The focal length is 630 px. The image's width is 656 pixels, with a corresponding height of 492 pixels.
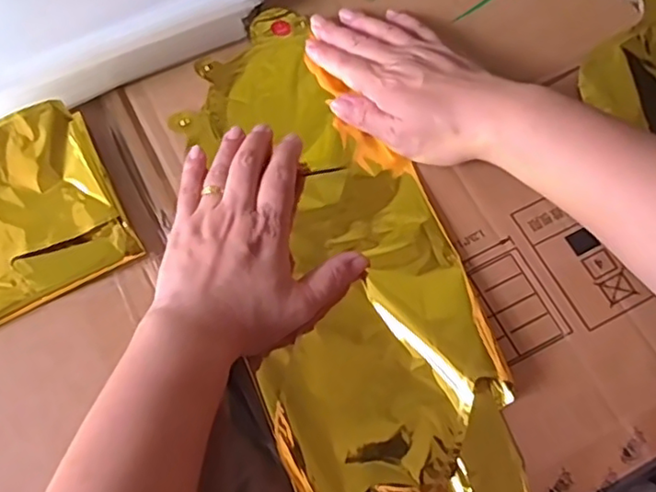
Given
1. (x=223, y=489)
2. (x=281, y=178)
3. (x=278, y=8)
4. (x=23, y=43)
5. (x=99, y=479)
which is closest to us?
(x=99, y=479)

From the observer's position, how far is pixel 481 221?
1.392ft

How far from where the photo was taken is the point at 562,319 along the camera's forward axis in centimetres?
40.1

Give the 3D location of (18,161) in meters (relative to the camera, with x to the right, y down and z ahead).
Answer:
(-0.205, -0.055, 0.413)

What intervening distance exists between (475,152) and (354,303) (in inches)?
4.93

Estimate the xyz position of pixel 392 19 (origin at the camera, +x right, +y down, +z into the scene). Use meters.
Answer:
(0.048, -0.168, 0.475)

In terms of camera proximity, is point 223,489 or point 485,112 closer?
point 223,489

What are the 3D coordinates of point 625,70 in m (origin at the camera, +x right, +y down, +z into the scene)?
(0.217, -0.128, 0.468)

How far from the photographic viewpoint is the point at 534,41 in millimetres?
484

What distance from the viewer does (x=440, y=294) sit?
395mm

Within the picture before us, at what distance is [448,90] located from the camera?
1.328 feet

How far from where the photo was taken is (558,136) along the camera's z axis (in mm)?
368

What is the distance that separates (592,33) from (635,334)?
0.23m

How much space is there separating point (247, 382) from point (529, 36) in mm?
333

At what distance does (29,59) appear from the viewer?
0.43 meters

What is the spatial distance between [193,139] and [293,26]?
122 millimetres

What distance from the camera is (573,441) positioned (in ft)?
1.23

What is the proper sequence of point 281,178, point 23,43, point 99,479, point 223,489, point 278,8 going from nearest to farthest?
point 99,479, point 223,489, point 281,178, point 23,43, point 278,8

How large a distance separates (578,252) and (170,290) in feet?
0.87

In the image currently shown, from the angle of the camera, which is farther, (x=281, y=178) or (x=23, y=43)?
(x=23, y=43)

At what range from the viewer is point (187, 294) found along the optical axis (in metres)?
0.35

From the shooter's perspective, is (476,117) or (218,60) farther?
(218,60)

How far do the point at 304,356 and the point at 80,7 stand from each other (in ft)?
0.99
